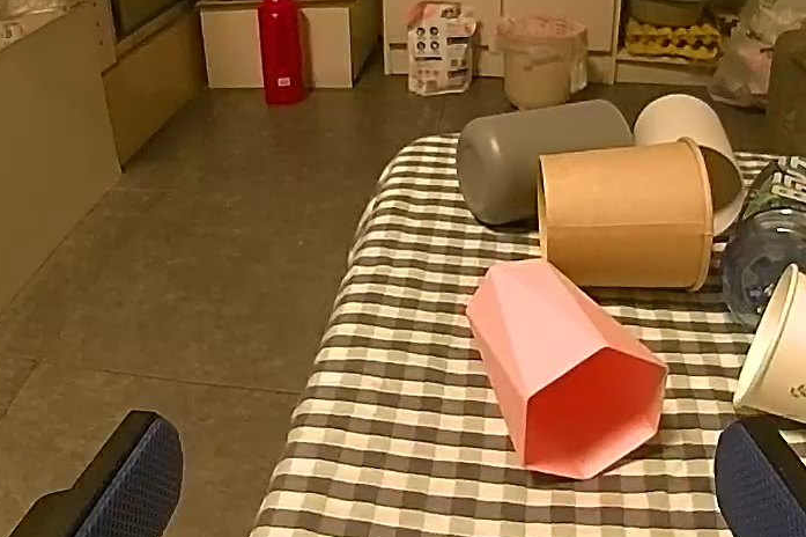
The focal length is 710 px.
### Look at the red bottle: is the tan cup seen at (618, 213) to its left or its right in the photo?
right

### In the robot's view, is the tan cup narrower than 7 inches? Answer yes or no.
yes

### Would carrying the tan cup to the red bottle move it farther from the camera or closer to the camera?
farther

